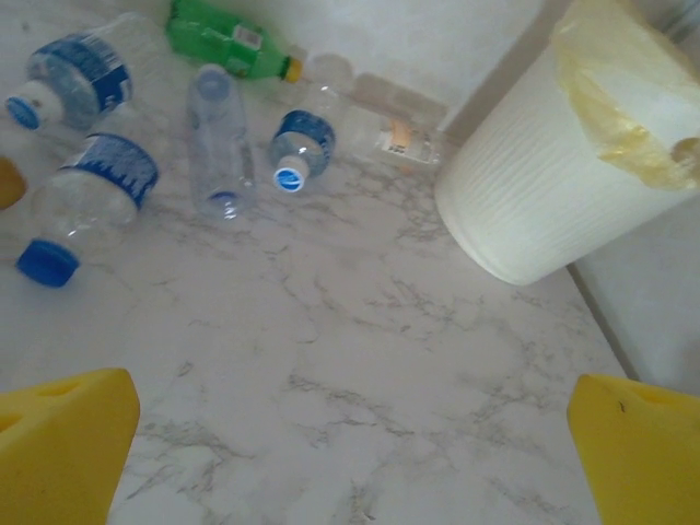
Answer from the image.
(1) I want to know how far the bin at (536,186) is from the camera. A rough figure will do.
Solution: That's 49 cm.
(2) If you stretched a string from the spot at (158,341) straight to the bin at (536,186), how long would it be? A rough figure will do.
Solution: Just about 42 cm.
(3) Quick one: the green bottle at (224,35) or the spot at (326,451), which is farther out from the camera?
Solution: I'd go with the green bottle at (224,35).
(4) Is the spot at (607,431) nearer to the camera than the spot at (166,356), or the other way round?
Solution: Going with the spot at (607,431).
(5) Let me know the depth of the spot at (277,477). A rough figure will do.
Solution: Its depth is about 30 cm.
